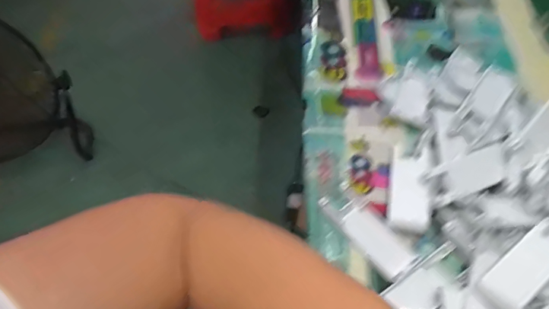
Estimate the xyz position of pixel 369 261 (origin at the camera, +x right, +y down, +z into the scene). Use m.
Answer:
(0.090, 0.102, 0.426)

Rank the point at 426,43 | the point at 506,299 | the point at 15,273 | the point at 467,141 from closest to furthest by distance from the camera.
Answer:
the point at 15,273 → the point at 506,299 → the point at 467,141 → the point at 426,43

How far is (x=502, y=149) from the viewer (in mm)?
474

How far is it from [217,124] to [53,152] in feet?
2.743

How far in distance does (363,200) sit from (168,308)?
0.249 metres

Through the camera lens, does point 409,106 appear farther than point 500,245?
Yes

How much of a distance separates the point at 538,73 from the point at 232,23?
50.54 inches

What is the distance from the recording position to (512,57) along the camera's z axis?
0.600 meters

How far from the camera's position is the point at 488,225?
423mm

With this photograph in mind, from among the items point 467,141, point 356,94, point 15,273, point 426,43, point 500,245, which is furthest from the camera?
point 426,43

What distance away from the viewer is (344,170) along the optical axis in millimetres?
483

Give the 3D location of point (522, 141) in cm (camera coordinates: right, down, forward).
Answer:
(25.3, -1.3, 45.7)

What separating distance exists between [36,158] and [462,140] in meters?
1.256

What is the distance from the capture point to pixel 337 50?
602mm

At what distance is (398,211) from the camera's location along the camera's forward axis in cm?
45.1

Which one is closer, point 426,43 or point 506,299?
point 506,299

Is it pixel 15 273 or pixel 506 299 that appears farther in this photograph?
pixel 506 299

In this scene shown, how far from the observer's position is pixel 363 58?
595 mm

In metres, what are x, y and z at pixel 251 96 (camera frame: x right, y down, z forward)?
(-0.104, -0.261, 2.013)

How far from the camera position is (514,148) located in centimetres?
46.1

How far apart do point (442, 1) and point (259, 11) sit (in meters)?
1.102

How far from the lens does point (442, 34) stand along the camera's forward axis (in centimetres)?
63.2

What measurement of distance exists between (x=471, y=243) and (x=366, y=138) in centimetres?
15.9
